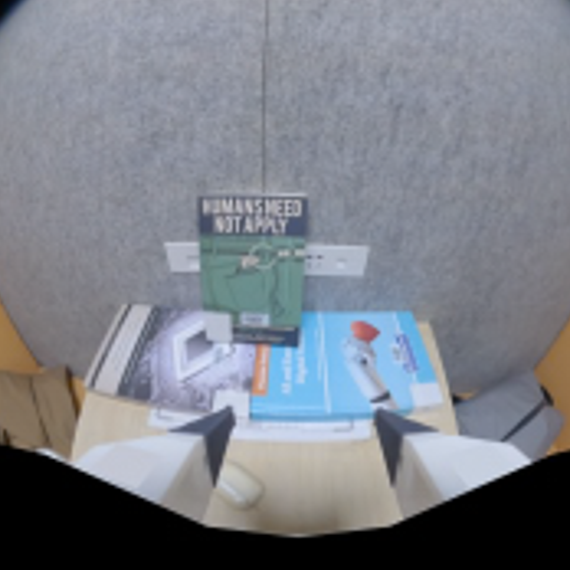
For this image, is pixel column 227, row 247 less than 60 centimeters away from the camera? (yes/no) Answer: yes
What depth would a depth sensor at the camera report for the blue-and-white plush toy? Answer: can't see any blue-and-white plush toy
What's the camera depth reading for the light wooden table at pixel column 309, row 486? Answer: about 26.5 centimeters
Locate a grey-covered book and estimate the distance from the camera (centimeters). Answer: column 178, row 358, 38.1 centimeters
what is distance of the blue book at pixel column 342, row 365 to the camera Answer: about 37.7 centimeters
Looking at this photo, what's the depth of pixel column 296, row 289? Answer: about 37.2 centimeters
